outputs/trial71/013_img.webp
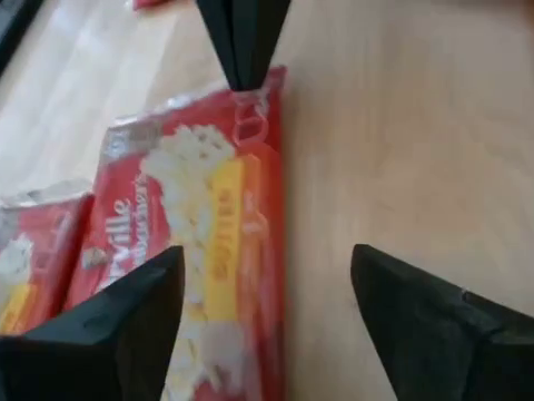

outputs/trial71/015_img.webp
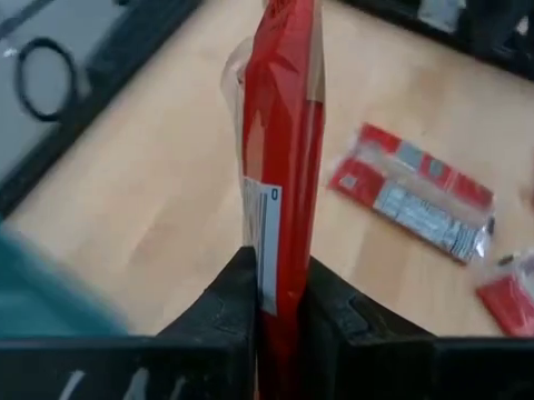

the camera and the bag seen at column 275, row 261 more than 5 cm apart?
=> Yes
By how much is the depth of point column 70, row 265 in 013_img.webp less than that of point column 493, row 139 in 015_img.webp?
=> 30.4 cm
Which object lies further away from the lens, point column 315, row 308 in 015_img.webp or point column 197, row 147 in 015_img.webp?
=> Point column 197, row 147 in 015_img.webp
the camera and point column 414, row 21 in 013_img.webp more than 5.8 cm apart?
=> Yes
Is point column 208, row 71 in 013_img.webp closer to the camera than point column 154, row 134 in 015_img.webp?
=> Yes
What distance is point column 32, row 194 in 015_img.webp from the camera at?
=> 30.6 cm
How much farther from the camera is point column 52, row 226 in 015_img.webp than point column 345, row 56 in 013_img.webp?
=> 15.4 cm
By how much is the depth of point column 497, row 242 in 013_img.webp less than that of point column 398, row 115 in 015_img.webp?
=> 35.9 cm
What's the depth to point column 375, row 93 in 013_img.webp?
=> 12.9 cm
